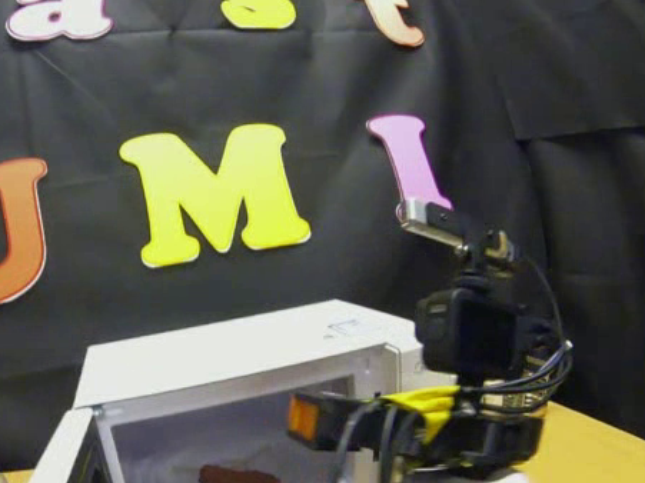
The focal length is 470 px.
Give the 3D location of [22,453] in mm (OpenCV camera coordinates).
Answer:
(-526, 427, 601)

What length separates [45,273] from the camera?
70.2 centimetres

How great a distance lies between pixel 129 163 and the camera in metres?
0.82

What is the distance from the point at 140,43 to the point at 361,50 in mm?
519

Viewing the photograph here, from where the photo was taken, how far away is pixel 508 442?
0.24 metres

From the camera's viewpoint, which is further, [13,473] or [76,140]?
[76,140]

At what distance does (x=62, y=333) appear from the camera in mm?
695

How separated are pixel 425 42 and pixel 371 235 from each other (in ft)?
2.10

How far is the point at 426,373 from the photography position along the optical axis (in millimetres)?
469

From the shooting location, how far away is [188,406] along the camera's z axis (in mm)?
375

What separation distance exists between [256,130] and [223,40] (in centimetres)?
26.4

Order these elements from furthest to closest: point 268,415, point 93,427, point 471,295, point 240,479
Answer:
point 268,415, point 240,479, point 93,427, point 471,295

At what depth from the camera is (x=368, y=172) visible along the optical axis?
3.367ft

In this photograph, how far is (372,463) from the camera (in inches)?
19.08

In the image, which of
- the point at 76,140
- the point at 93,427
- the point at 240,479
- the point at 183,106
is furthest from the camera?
the point at 183,106

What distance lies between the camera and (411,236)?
3.462ft

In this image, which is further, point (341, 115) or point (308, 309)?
point (341, 115)

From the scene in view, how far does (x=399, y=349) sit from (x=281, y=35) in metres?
0.90

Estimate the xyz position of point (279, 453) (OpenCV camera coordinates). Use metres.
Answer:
(-0.045, 0.329, 0.568)

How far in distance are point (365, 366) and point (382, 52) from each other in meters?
0.95

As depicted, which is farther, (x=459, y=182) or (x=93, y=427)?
(x=459, y=182)

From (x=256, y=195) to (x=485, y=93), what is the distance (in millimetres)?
742

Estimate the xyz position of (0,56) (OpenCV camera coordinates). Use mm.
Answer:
(-585, -487, 706)
